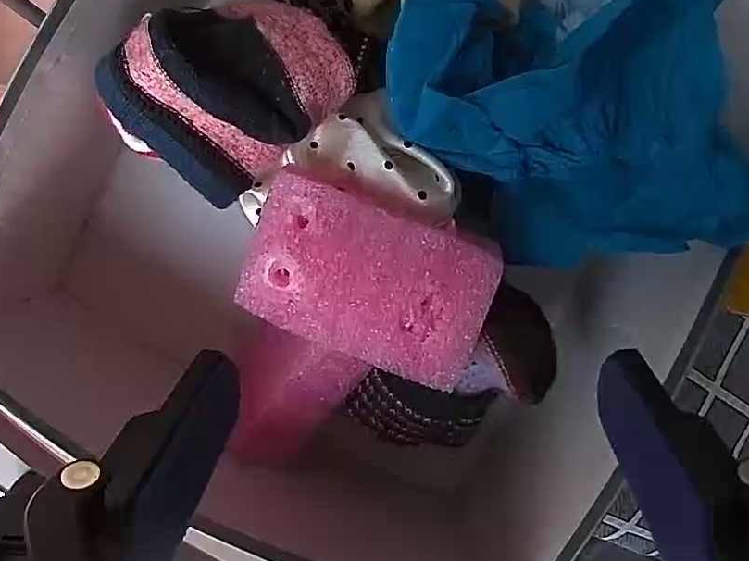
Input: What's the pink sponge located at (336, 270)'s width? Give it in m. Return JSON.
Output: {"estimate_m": 0.043}
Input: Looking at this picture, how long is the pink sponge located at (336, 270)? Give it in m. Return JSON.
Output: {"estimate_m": 0.069}
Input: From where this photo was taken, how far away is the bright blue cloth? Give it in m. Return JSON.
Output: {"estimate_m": 0.156}
